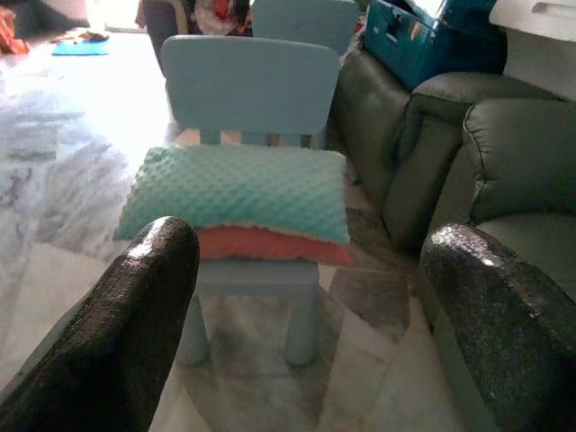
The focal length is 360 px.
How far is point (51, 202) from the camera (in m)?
1.27
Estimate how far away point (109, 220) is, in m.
1.23
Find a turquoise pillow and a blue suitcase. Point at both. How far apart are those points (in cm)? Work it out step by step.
Turquoise pillow: pixel (281, 188), depth ≈ 66.0 cm
Blue suitcase: pixel (425, 40), depth ≈ 98.8 cm
Offset across the image ≈ 57.6 cm
Depth offset = 98.8 − 66.0 = 32.8 cm
Distance = √(offset across the image² + depth offset²) = √(57.6² + 32.8²) = 66.3 cm
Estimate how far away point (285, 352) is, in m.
0.88
